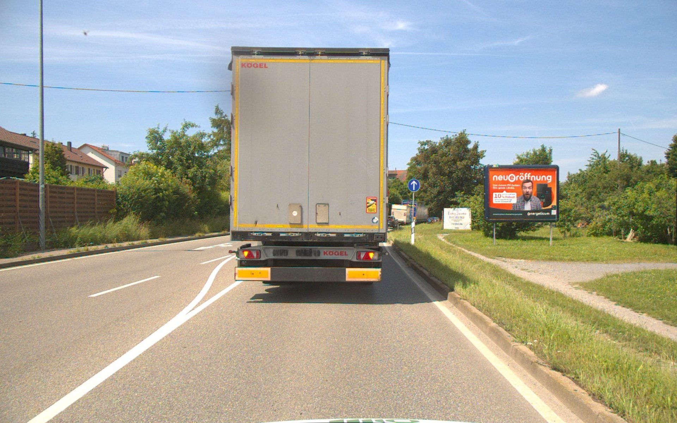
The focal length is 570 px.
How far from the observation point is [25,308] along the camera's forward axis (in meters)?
8.59

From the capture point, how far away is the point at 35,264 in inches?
581

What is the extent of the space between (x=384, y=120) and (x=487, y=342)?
12.8 feet

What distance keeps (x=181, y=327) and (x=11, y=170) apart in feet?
148

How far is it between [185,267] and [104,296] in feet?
16.2

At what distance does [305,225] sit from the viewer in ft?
29.9

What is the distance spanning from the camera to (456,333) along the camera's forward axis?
7.00 m

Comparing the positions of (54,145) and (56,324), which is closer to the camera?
(56,324)

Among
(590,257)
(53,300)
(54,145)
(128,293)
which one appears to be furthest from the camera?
(54,145)

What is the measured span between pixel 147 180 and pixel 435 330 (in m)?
22.3

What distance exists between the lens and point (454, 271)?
491 inches

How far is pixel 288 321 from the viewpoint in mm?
7665

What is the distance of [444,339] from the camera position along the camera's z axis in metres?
6.77

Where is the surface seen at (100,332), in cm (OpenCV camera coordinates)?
(-299, 146, 699)

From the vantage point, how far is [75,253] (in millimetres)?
16911

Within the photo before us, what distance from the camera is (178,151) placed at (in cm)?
3336

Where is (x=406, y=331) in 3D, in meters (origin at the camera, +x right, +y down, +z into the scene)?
(0.78, 1.48, 7.17)

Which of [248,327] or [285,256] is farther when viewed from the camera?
[285,256]

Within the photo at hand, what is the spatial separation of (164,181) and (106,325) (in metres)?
20.5

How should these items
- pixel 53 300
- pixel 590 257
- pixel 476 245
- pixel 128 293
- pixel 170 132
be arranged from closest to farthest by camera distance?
pixel 53 300 < pixel 128 293 < pixel 590 257 < pixel 476 245 < pixel 170 132

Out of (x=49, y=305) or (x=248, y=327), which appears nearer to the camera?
(x=248, y=327)

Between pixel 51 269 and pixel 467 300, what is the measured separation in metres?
10.2

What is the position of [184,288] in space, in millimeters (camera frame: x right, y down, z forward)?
(-3089, 1492, 11031)
